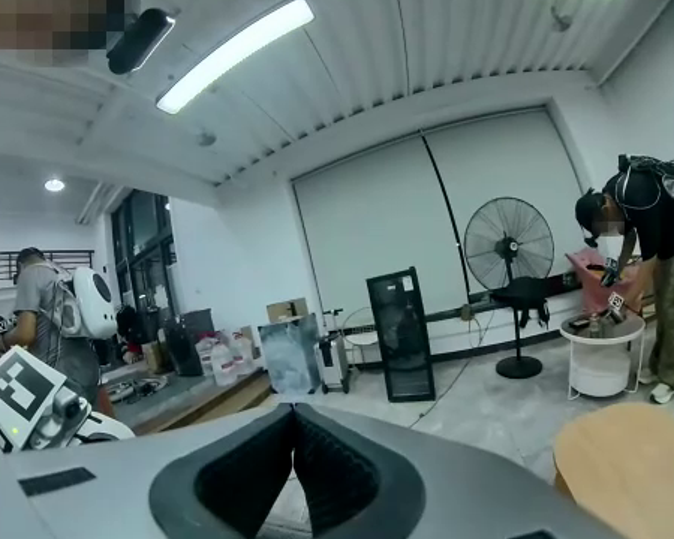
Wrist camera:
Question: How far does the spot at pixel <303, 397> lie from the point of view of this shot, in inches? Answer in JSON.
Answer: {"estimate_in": 85}

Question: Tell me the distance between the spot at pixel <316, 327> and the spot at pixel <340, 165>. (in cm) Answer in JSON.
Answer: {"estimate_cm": 218}

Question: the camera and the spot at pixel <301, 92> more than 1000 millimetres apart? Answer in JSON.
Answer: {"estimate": true}

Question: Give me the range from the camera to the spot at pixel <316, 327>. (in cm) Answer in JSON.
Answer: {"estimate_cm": 268}

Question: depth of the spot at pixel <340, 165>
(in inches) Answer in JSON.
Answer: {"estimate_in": 118}

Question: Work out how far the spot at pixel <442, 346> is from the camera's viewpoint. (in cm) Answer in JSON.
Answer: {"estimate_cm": 240}

